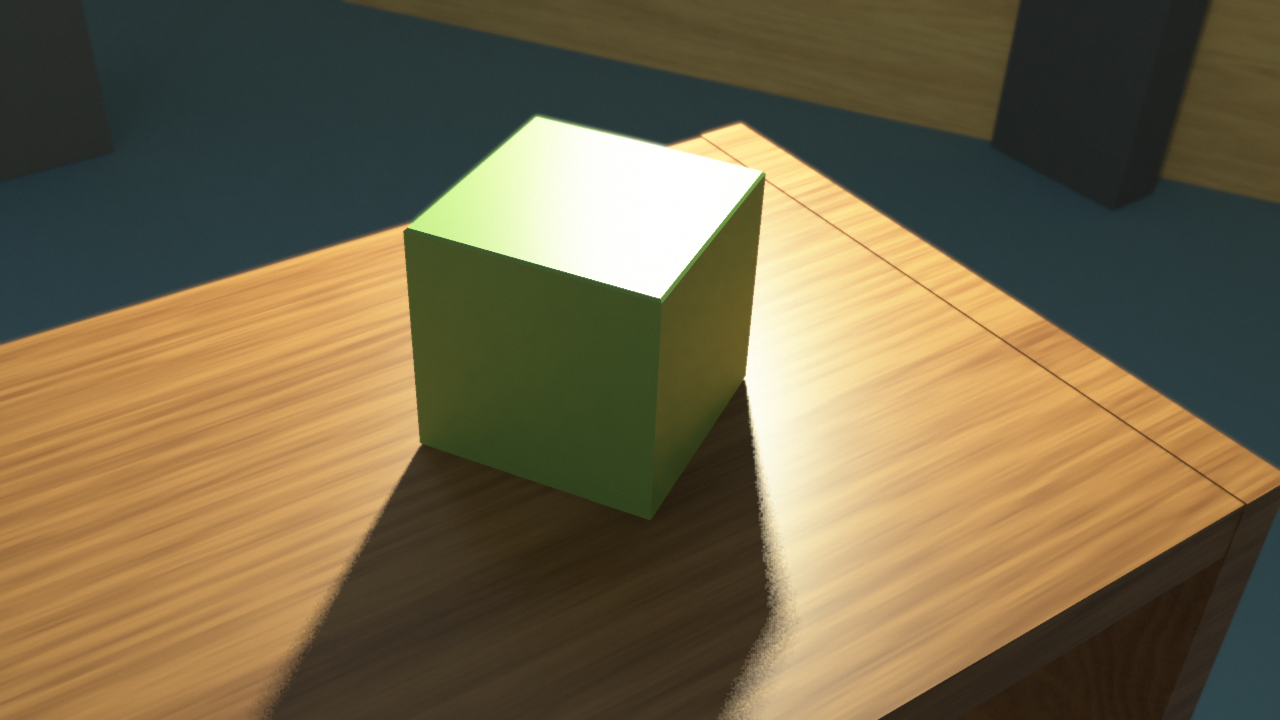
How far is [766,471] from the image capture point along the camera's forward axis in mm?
309

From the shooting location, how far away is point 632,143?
31.0 cm

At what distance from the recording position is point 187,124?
279.7 centimetres

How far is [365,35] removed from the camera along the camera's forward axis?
10.419 feet

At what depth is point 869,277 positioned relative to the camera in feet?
1.23

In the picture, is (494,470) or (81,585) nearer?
(81,585)

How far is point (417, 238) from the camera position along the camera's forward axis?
278 millimetres

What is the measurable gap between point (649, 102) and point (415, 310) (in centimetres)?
271.3

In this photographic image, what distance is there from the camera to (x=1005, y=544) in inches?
11.51

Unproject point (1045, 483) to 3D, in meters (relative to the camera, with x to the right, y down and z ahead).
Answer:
(0.090, 0.027, 0.309)

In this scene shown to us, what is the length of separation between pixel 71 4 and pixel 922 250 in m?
2.46

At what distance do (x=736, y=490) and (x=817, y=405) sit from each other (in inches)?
1.47

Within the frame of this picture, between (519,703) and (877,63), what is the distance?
2.75 metres

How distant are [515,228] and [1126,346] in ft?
7.11

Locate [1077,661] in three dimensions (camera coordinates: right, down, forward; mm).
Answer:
(116, 80, 367)

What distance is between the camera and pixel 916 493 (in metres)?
0.30

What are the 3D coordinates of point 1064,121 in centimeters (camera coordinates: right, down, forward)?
(81.4, -45.7, 265.7)

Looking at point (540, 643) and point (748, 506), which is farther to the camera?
point (748, 506)

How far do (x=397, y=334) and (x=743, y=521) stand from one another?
105 mm

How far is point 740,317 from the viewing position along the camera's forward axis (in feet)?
1.04
